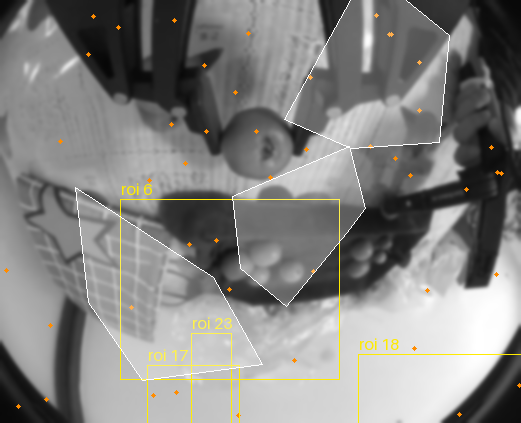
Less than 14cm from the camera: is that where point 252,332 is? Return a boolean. False
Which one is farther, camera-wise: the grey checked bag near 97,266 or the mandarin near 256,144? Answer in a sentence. The grey checked bag, it's more distant.
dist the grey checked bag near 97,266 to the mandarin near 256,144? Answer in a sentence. My estimate is 29.3cm.
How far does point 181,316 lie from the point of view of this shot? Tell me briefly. 26.8cm, roughly.
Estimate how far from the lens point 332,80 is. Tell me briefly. Roughly 6.1cm.
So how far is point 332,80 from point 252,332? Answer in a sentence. They're about 40.7cm apart.
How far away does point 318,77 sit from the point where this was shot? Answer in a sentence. It's 6.1cm away.
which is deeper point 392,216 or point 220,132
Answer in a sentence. Point 392,216 is more distant.
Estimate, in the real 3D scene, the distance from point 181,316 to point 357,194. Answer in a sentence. I get 31.2cm.
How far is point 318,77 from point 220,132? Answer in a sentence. The distance is about 6.3cm.
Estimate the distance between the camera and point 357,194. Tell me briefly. 21.0cm from the camera.
